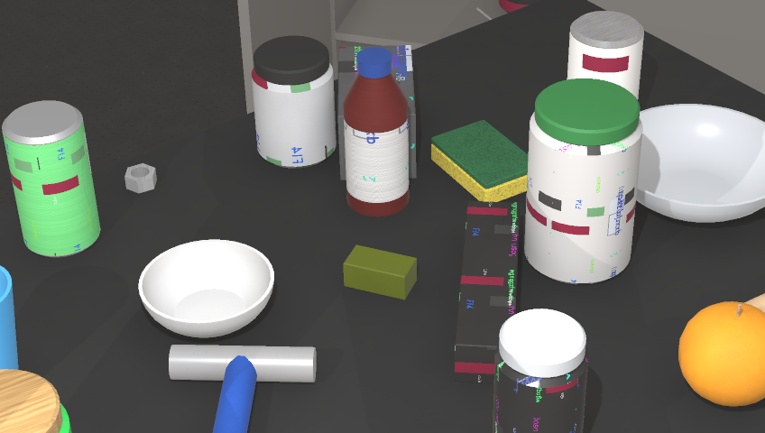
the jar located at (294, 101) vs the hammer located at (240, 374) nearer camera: hammer
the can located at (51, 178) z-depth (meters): 1.24
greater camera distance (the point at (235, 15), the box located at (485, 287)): point at (235, 15)
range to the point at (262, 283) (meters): 1.22
